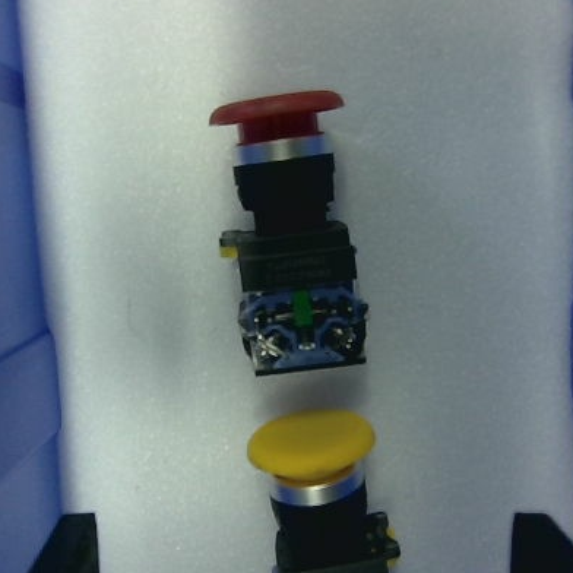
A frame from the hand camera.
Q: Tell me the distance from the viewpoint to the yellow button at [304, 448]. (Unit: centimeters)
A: Looks like 19.8 cm.
